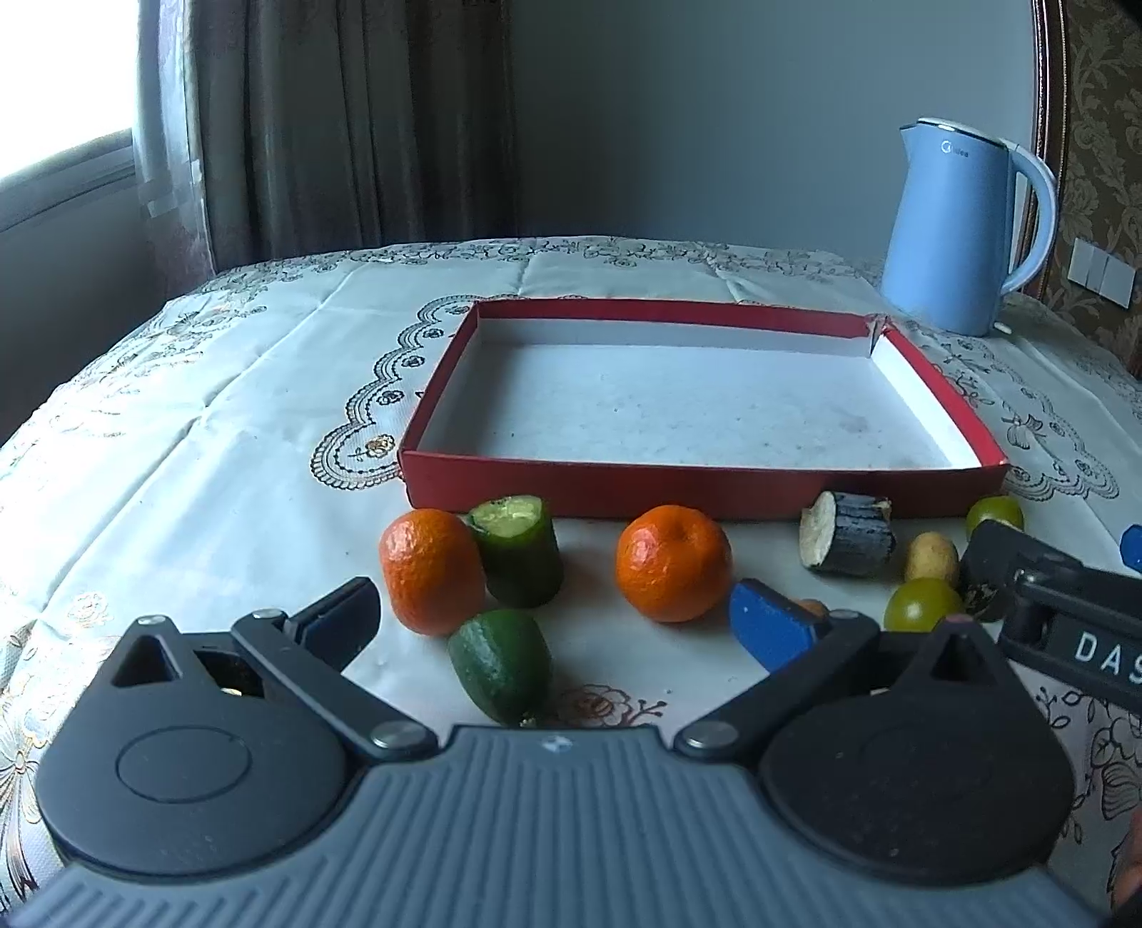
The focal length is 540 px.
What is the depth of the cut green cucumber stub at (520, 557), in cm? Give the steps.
Actual size ≈ 4.4 cm
Opposite edges: (503, 498), (534, 607)
Size in pixels = √((534 - 503)² + (607 - 498)²) = 113 px
Depth = focal length × actual size / size in pixels = 540 × 4.4 / 113 = 21.0 cm
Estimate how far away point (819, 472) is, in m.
0.207
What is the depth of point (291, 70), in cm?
61.7
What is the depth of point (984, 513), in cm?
19.7
